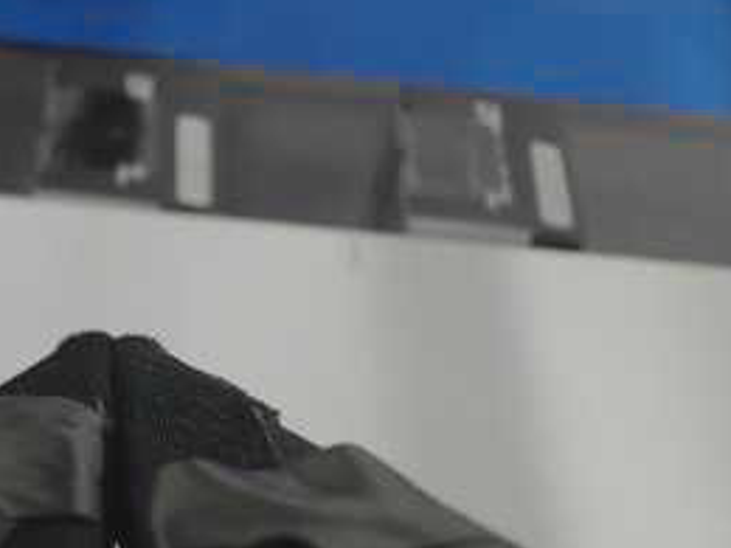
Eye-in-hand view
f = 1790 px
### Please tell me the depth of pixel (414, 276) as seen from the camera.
40.3 cm.

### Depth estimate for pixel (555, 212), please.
51.6 cm.

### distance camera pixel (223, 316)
37.9 cm.

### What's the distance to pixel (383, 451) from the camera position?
36.0 cm.

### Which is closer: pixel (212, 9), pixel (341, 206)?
Pixel (341, 206).

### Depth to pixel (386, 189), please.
52.9 cm.

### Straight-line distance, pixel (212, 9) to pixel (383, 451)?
38.7 cm.

